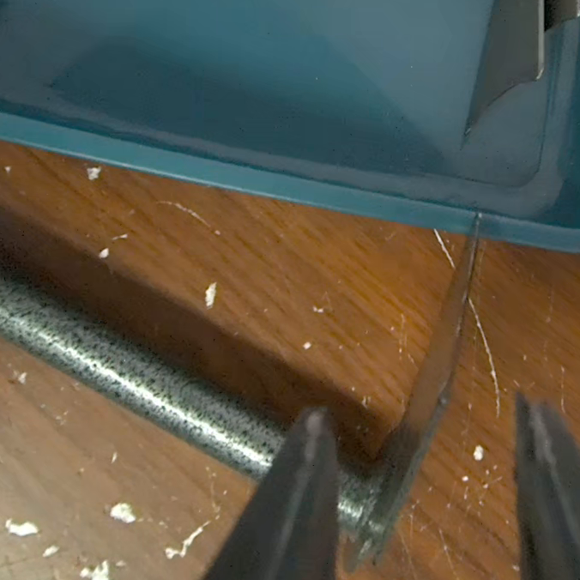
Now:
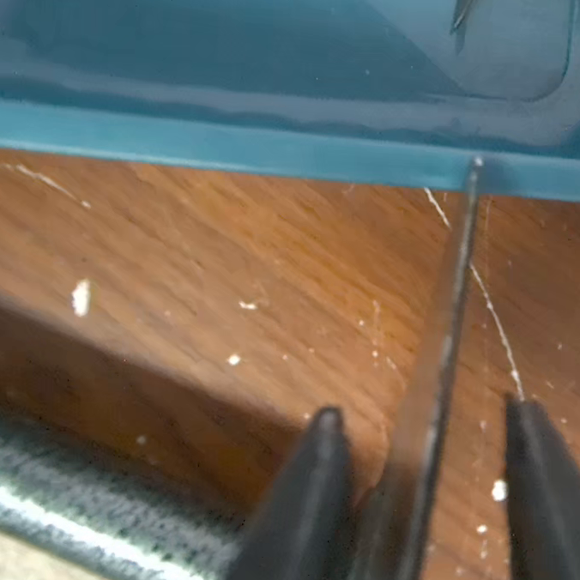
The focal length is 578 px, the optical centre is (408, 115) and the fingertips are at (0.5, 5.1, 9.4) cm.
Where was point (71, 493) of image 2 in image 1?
[211, 409]
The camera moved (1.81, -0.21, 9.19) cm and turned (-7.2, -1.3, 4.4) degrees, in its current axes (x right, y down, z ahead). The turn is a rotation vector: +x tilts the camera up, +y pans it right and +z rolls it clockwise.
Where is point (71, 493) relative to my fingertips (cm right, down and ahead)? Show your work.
In image 1: (211, 409)
Lens distortion: small
Corrected for the turn = (211, 409) rotated by (7.2, 1.3, -4.4) degrees = (255, 334)
Parallax in x = 255 - 71 = 184 px
Pixels from centre = 255 - 408 = -153 px
Depth = (focal length · move right - pixels from centre · move ahead) / parallax = (578 · 1.81 - (-153) · 9.19) / 184 = (1046.18 - (-1406.07)) / 184 = 2452.25 / 184 = 13.3 cm
Right of the camera ≈ -7.8 cm
Down from the camera ≈ 8.1 cm
Offset = (right, down, depth) - fingertips = (-7.8, 8.1, 13.3) - (0.5, 5.1, 9.4) = (-8.3, 3.0, 3.9) cm
Between the fingers? no
